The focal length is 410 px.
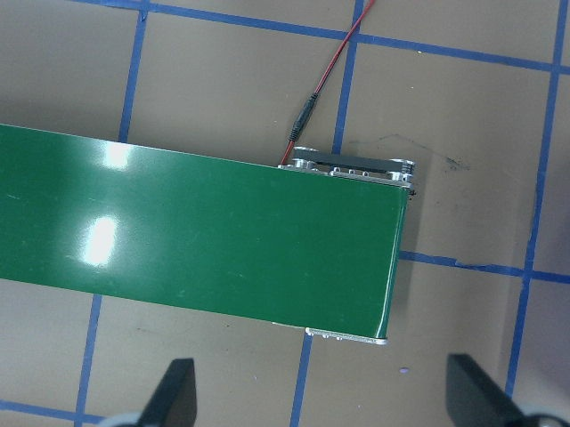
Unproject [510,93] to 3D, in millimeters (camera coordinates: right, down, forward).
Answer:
(253, -135, 472)

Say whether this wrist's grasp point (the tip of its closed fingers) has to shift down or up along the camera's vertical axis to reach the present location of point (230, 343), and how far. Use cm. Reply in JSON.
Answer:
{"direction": "down", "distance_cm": 9.2}

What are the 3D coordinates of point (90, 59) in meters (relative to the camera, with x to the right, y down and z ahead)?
(-0.229, -0.174, 0.469)

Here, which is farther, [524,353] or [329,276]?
[524,353]

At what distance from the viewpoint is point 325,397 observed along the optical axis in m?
0.47

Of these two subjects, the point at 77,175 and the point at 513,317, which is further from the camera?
the point at 513,317

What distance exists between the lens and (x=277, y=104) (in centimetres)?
47.1

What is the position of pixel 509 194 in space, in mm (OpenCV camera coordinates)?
(252, -19, 472)

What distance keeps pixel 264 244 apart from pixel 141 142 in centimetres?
19.4

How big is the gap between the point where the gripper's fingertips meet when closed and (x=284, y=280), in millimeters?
244

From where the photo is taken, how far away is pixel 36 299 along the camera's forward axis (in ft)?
1.54

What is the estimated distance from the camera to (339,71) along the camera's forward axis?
1.544ft

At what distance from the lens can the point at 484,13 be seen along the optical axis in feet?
1.55

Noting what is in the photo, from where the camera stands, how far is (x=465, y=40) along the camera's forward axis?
47.1 cm

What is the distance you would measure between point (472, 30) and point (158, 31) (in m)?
0.36

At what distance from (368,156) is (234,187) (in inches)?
6.46

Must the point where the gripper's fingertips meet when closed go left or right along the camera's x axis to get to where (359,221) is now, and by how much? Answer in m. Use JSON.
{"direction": "right", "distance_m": 0.057}

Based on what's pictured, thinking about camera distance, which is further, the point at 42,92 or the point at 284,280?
the point at 42,92

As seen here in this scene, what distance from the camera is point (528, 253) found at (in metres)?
0.47

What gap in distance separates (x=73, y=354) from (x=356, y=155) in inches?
15.60

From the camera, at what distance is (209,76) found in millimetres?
470

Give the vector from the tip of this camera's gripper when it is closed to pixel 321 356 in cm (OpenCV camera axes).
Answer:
(2.4, 10.6, 31.1)

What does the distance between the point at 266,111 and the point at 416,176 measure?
0.613 ft

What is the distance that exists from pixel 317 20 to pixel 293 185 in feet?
0.68

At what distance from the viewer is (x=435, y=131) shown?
0.47 metres
